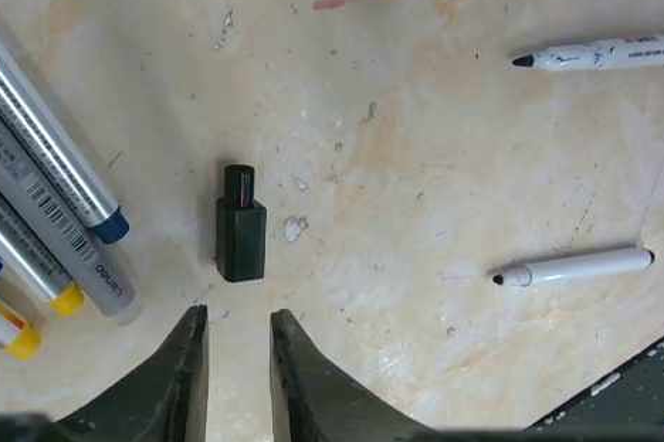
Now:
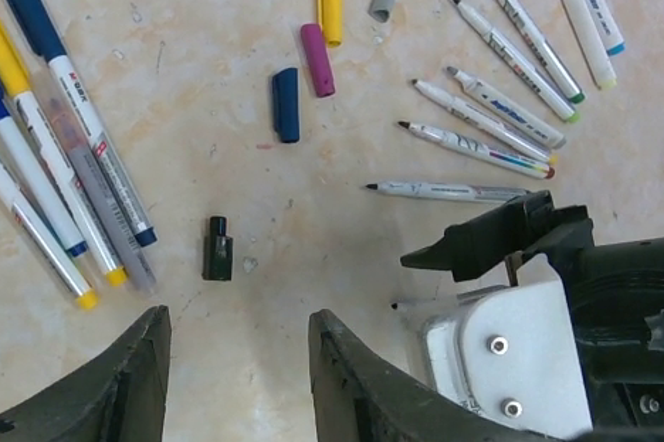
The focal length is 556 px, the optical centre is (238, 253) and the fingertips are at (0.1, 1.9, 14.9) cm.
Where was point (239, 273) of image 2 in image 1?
[277, 245]
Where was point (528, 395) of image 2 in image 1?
out of view
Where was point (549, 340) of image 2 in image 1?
out of view
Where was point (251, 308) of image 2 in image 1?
[295, 292]
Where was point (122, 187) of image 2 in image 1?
[46, 147]
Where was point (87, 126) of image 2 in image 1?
out of view
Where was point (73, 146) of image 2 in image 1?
out of view
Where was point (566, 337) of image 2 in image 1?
out of view
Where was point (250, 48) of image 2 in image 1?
out of view
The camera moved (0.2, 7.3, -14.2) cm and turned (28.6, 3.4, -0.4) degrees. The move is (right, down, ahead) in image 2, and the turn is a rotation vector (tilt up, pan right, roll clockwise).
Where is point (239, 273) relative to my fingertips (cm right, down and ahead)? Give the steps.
Same point in image 1: (277, 245)
Lens distortion: small
With the camera's turn undone = (277, 245) rotated by (-28.6, -3.4, 0.4) degrees = (245, 546)
Parallax in y = 546 - 273 = 273 px
Pixels from centre = 546 - 253 = 293 px
Depth = (focal length · move down - pixels from centre · move ahead) / parallax = (556 · 7.3 - 293 · (-14.2)) / 273 = (4058.8 - (-4160.6)) / 273 = 8219.4 / 273 = 30.1 cm
Right of the camera = (x - centre x) · depth / focal length = (239 - 238) · 30.1 / 556 = 0.1 cm
Down from the camera = (y - centre y) · depth / focal length = (273 - 253) · 30.1 / 556 = 1.1 cm
Offset = (right, down, depth) - fingertips = (0.1, 1.1, 30.1) - (0.1, 1.9, 14.9) = (0.0, -0.8, 15.2) cm
Would the fingertips close on that exact spot? no
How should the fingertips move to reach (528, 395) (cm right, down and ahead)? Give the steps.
Same point in image 1: out of view, so can't triangulate
Depth ≈ 15.8 cm
Right of the camera = (x - centre x) · depth / focal length = (528 - 238) · 15.8 / 556 = 8.2 cm
Down from the camera = (y - centre y) · depth / focal length = (395 - 253) · 15.8 / 556 = 4.0 cm
Offset = (right, down, depth) - fingertips = (8.2, 4.0, 15.8) - (0.1, 1.9, 14.9) = (8.1, 2.1, 0.9) cm
Would the fingertips close on that exact spot? no
